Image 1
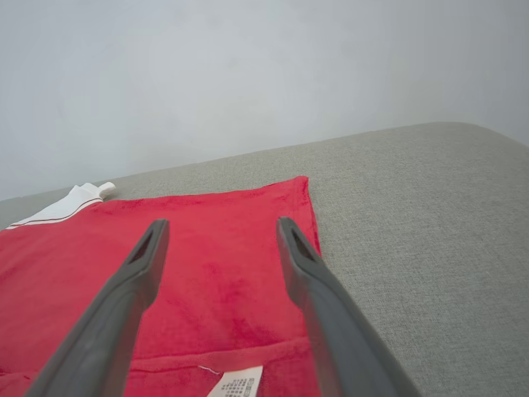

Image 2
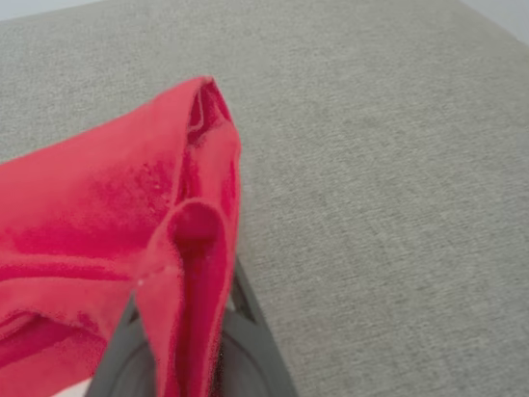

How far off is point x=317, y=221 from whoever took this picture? 0.19 metres
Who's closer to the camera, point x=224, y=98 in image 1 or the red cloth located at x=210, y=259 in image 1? The red cloth located at x=210, y=259 in image 1
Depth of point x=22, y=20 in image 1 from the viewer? 0.48 metres
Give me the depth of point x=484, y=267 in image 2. 0.18 metres
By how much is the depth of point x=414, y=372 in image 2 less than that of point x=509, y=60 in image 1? 0.40 metres
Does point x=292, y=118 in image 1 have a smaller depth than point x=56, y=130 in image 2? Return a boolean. False
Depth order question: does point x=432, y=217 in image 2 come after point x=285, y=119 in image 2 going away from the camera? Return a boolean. False
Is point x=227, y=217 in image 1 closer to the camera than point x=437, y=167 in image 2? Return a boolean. False
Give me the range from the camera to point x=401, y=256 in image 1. 0.22 metres
